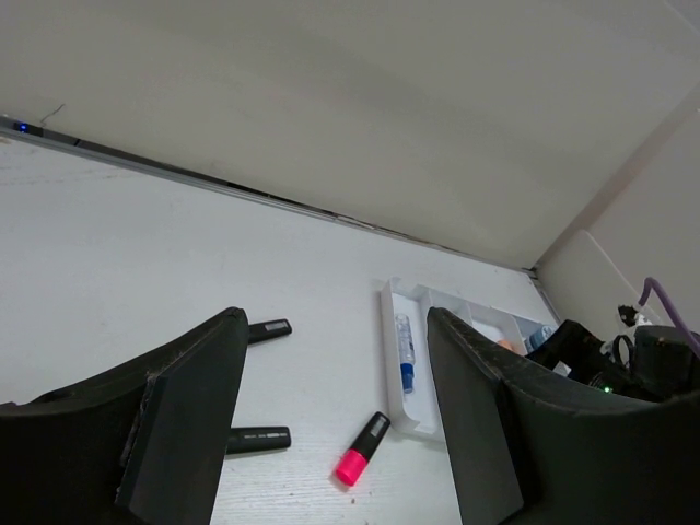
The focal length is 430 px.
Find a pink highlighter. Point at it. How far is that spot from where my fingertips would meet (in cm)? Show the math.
Where the fingertips would meet: at (336, 315), depth: about 14.9 cm
Pink highlighter: at (363, 448), depth: about 49.1 cm
Forward = object depth - fingertip depth = 49.1 - 14.9 = 34.2 cm
Right of the fingertips: about 1.8 cm
Down from the fingertips: about 19.1 cm
Total distance = sqrt(forward^2 + right^2 + down^2) = sqrt(34.2^2 + 1.8^2 + 19.1^2) = 39.2 cm
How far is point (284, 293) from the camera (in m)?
0.63
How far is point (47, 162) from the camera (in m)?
0.60
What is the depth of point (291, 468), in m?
0.45
